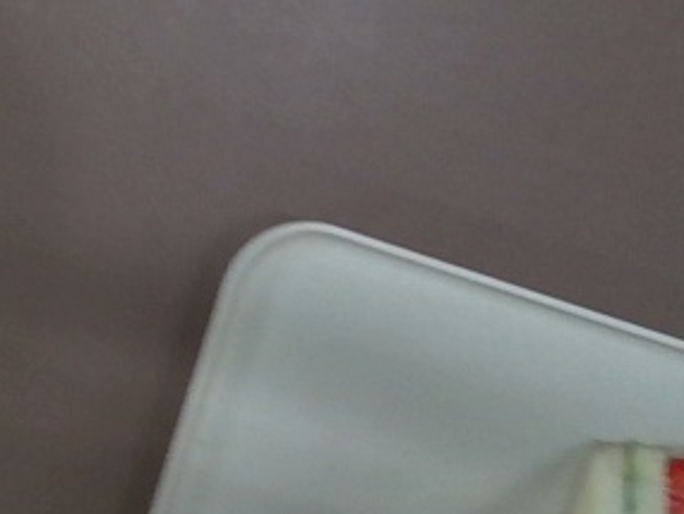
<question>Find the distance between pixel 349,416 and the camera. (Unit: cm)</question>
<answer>The depth is 38 cm.</answer>
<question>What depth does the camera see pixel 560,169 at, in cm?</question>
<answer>It's 37 cm away.</answer>
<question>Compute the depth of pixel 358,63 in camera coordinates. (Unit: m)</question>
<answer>Pixel 358,63 sits about 0.36 m away.</answer>
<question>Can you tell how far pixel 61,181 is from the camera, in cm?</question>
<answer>36 cm or so.</answer>
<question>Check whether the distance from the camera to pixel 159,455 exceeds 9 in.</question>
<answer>Yes</answer>
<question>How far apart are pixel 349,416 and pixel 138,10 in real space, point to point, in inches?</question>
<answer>Roughly 7 in in a straight line.</answer>
